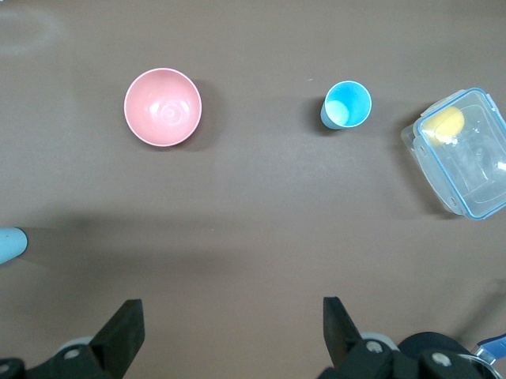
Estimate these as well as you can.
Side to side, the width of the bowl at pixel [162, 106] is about 0.13 meters.
